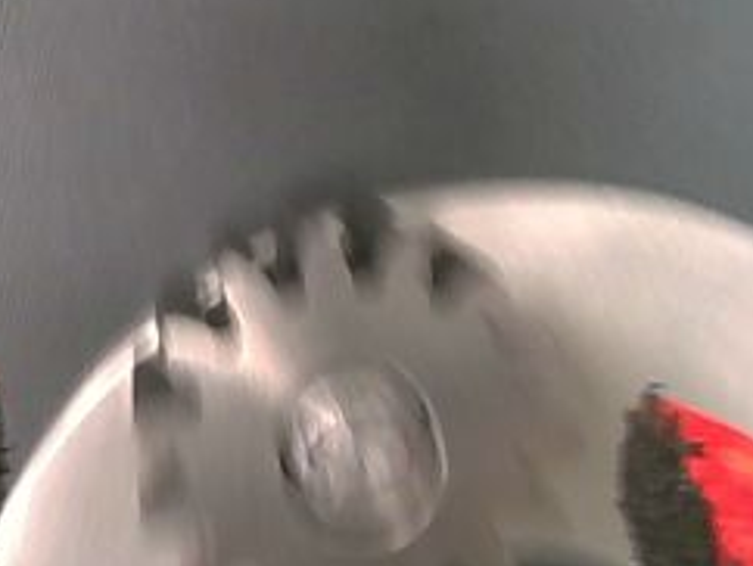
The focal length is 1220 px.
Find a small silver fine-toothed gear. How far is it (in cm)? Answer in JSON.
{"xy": [350, 433], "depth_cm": 14.0}
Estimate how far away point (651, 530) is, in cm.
8.9
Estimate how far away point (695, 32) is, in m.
0.155
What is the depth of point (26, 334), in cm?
15.2
